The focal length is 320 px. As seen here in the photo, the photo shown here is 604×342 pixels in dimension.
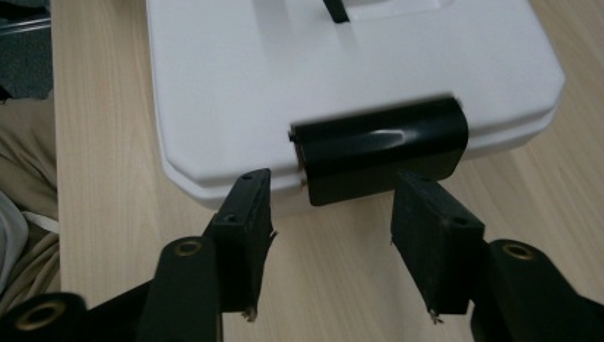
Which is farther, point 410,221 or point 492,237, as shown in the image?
point 492,237

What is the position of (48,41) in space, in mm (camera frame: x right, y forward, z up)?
(-881, 1093, 451)

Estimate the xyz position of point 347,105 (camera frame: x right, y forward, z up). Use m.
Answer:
(0.019, 0.130, 0.027)

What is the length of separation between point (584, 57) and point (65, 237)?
19.86 inches

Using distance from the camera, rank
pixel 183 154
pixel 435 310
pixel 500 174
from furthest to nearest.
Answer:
pixel 500 174, pixel 183 154, pixel 435 310

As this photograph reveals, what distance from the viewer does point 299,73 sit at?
135 mm

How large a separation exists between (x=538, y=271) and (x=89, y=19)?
0.41m

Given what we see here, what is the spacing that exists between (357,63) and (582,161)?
26.8 cm

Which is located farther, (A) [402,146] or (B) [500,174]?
(B) [500,174]

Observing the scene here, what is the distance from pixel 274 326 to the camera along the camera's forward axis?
0.24 metres

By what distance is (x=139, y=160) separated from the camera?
0.28m

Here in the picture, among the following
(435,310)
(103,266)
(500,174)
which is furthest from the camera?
(500,174)

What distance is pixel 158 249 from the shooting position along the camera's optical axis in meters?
0.26

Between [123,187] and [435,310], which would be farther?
[123,187]

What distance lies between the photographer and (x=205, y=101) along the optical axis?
131 mm

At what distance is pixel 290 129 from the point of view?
0.418 ft

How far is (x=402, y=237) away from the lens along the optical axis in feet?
0.31

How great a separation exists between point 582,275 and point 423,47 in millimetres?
241

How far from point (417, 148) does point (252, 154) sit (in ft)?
0.22

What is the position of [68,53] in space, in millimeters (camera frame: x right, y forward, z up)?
(-234, 314, 118)

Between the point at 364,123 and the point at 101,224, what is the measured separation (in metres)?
0.24

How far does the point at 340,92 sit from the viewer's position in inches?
5.20

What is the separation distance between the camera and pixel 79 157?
0.918ft
